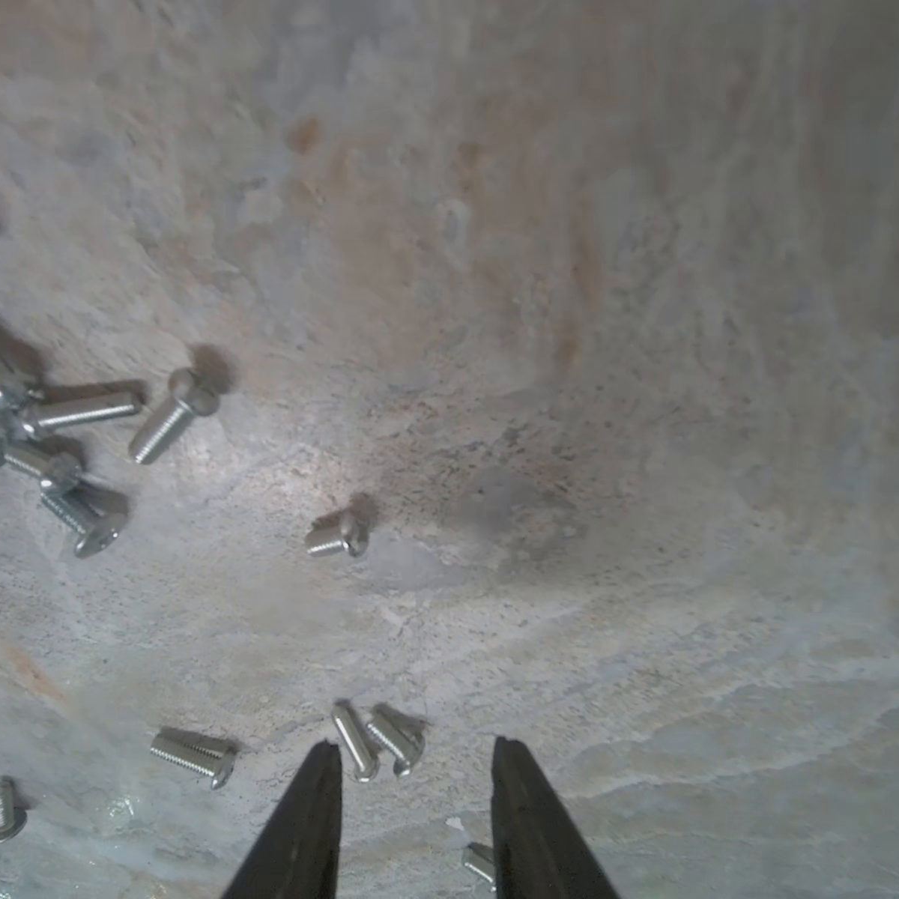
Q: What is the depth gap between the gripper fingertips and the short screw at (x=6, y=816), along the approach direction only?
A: About 1.5 in
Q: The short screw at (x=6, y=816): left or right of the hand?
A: Left
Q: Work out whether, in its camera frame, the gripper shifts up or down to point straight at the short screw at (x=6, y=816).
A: Down
